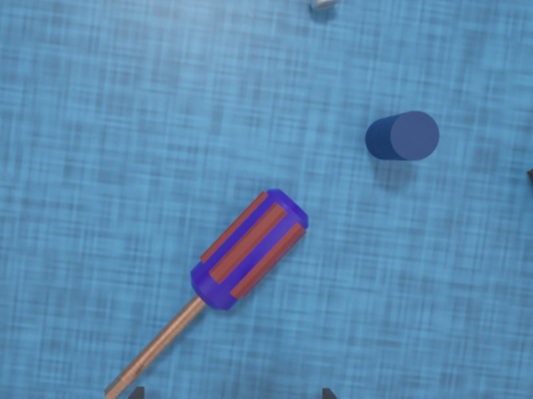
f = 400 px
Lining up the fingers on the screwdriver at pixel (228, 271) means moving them 0 centimetres to the left and 5 centimetres up.
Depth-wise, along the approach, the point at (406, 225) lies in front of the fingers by 2 centimetres.
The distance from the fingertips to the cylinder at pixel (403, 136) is 12 centimetres.
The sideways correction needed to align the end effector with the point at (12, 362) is 10 centimetres to the left.
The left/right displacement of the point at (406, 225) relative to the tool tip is 8 centimetres to the right.
